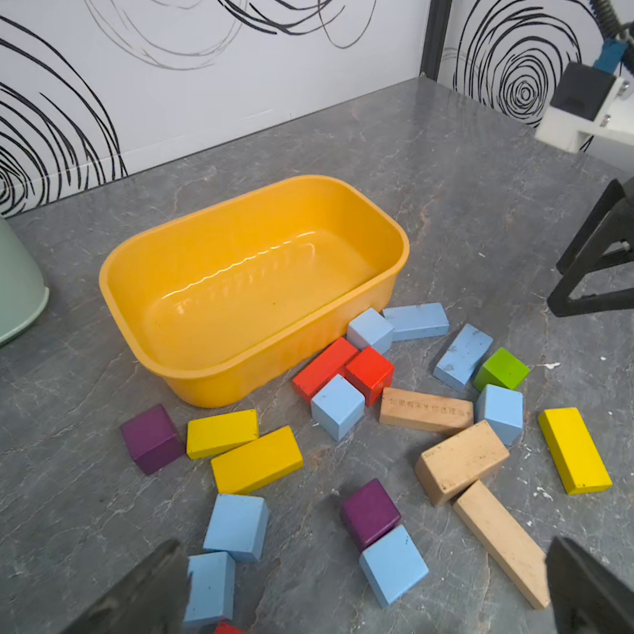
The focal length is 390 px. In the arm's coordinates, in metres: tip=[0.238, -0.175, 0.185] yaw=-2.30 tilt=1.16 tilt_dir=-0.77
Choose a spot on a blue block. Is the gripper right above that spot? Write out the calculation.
Blue block: at (240, 514)
Spot straight below the gripper: (339, 618)
Gap right in the image: about -0.065 m
Gap up in the image: about 0.047 m
Image right, in the arm's axes = (cos(yaw), sin(yaw)) = (cos(-2.30), sin(-2.30)) = (-0.666, -0.746)
Image up, in the arm's axes = (-sin(yaw), cos(yaw)) = (0.746, -0.666)
Move = gap right * image right + gap up * image up = -0.065 * (-0.666, -0.746) + 0.047 * (0.746, -0.666) = (0.078, 0.017) m
Target = tip + move = (0.238, -0.175) + (0.078, 0.017) = (0.316, -0.158) m
Distance to move = sqrt(0.078^2 + 0.017^2) = 0.080 m
Lined up (within 0.02 m)? 0.080 >= 0.02, so no
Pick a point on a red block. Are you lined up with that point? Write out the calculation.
Red block: at (329, 363)
Spot straight below the gripper: (339, 618)
Gap right in the image: about -0.016 m
Gap up in the image: about 0.167 m
Image right, in the arm's axes = (cos(yaw), sin(yaw)) = (cos(-2.30), sin(-2.30)) = (-0.666, -0.746)
Image up, in the arm's axes = (-sin(yaw), cos(yaw)) = (0.746, -0.666)
Move = gap right * image right + gap up * image up = -0.016 * (-0.666, -0.746) + 0.167 * (0.746, -0.666) = (0.135, -0.099) m
Target = tip + move = (0.238, -0.175) + (0.135, -0.099) = (0.373, -0.274) m
Distance to move = sqrt(0.135^2 + (-0.099)^2) = 0.167 m
Lined up (within 0.02 m)? 0.167 >= 0.02, so no
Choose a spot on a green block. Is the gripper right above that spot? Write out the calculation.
Green block: at (501, 371)
Spot straight below the gripper: (339, 618)
Gap right in the image: about 0.126 m
Gap up in the image: about 0.154 m
Image right, in the arm's axes = (cos(yaw), sin(yaw)) = (cos(-2.30), sin(-2.30)) = (-0.666, -0.746)
Image up, in the arm's axes = (-sin(yaw), cos(yaw)) = (0.746, -0.666)
Move = gap right * image right + gap up * image up = 0.126 * (-0.666, -0.746) + 0.154 * (0.746, -0.666) = (0.031, -0.197) m
Target = tip + move = (0.238, -0.175) + (0.031, -0.197) = (0.269, -0.372) m
Distance to move = sqrt(0.031^2 + (-0.197)^2) = 0.199 m
Lined up (within 0.02 m)? 0.199 >= 0.02, so no
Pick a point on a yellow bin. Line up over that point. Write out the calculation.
Yellow bin: at (233, 289)
Spot straight below the gripper: (339, 618)
Gap right in the image: about -0.117 m
Gap up in the image: about 0.252 m
Image right, in the arm's axes = (cos(yaw), sin(yaw)) = (cos(-2.30), sin(-2.30)) = (-0.666, -0.746)
Image up, in the arm's axes = (-sin(yaw), cos(yaw)) = (0.746, -0.666)
Move = gap right * image right + gap up * image up = -0.117 * (-0.666, -0.746) + 0.252 * (0.746, -0.666) = (0.266, -0.081) m
Target = tip + move = (0.238, -0.175) + (0.266, -0.081) = (0.504, -0.256) m
Distance to move = sqrt(0.266^2 + (-0.081)^2) = 0.278 m
Lined up already (within 0.02 m)? 0.278 >= 0.02, so no
